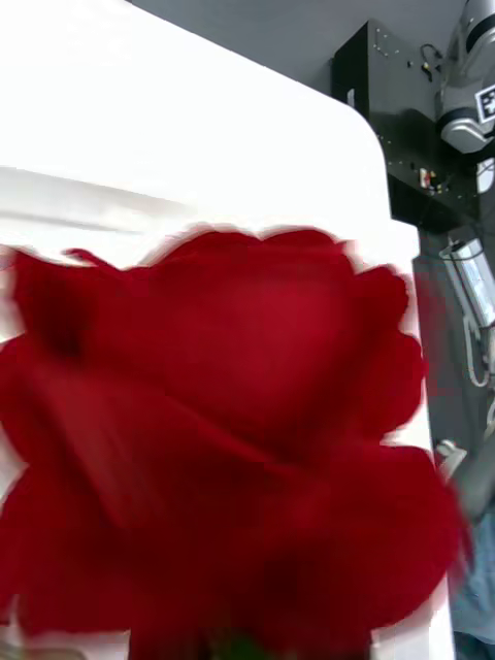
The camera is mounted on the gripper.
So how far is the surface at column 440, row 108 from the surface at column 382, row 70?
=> Around 0.25 metres.
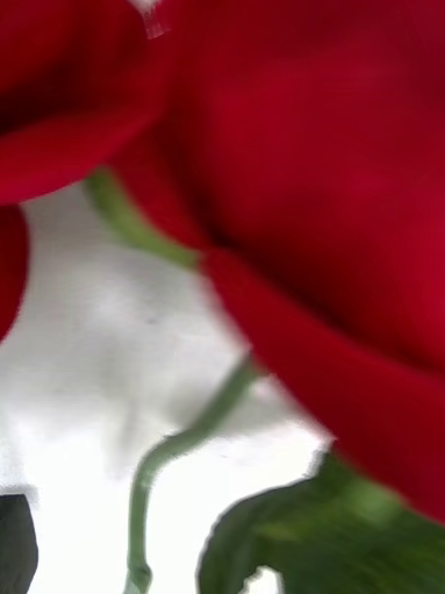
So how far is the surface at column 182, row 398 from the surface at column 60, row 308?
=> Around 0.03 metres.
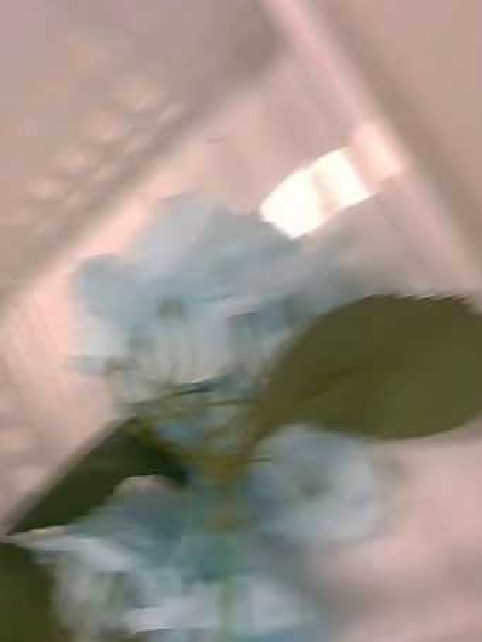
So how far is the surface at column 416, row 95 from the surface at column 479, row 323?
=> Around 0.12 metres.
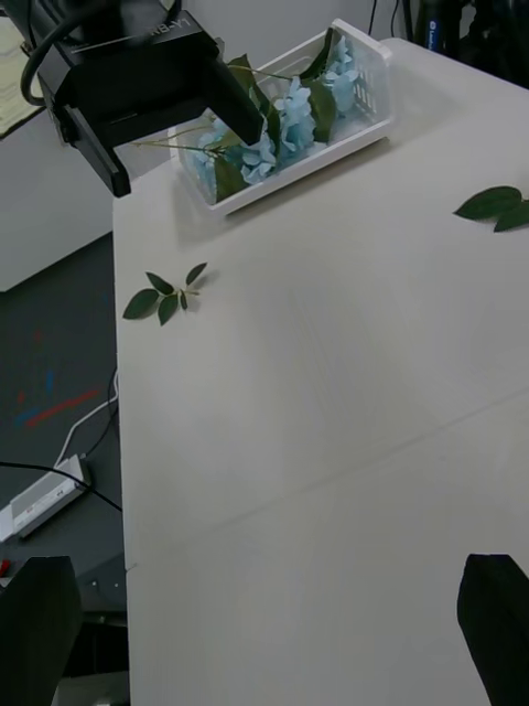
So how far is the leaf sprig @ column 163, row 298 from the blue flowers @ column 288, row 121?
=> Around 0.36 metres.
